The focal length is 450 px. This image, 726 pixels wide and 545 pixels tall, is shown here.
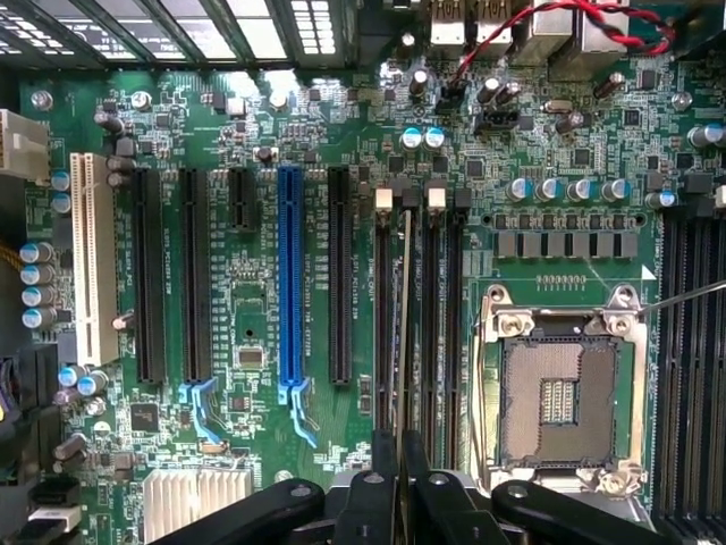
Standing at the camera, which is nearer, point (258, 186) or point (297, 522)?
point (297, 522)

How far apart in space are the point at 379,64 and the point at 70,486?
0.752 feet

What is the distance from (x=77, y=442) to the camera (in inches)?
7.66

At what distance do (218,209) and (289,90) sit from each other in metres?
0.060

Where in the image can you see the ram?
(403, 319)

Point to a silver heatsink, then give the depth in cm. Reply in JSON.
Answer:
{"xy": [195, 500], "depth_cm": 19.3}

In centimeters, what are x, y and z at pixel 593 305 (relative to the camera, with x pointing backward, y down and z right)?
(-19.5, 1.2, 10.2)

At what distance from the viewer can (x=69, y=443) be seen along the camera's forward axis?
0.191 m

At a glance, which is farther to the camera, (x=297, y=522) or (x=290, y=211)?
(x=290, y=211)

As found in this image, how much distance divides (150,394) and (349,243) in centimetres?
11.2

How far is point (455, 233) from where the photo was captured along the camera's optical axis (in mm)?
189

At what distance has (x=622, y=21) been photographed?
0.159 m

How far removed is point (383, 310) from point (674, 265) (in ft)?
0.412

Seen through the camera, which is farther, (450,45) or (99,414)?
(99,414)

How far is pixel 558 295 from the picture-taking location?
0.195 m

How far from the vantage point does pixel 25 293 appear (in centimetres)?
18.5

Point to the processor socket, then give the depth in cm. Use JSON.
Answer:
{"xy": [562, 403], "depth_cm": 19.7}

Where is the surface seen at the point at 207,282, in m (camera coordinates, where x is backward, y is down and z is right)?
(-0.193, 0.002, -0.067)

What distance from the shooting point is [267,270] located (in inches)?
7.67

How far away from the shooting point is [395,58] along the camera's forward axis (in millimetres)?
190
